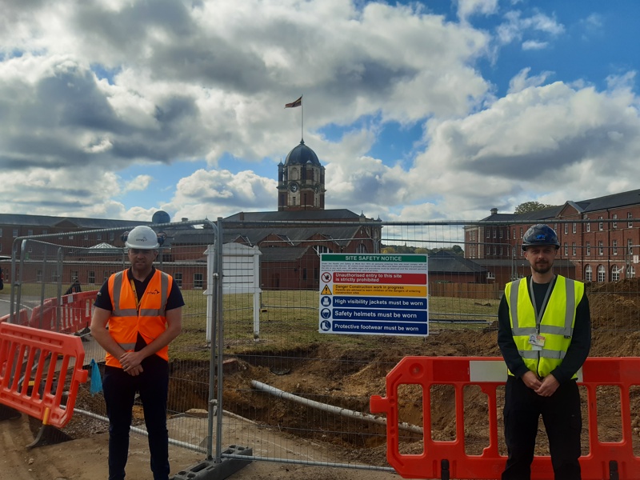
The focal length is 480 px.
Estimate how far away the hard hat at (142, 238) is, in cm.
307.0
